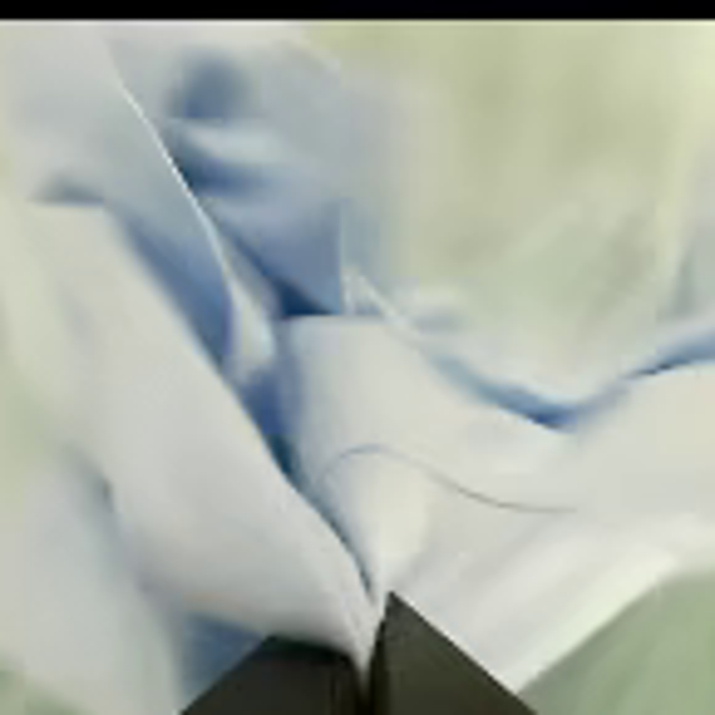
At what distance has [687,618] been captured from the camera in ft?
2.27

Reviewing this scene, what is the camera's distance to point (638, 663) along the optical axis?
2.162ft

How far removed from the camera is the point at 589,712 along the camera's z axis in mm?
628

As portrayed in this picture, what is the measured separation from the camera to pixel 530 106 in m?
0.56

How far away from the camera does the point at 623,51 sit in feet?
1.97

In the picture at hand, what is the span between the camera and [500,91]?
54.8cm

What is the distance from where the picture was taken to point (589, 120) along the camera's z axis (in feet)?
1.91

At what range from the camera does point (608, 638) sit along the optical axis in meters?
0.64
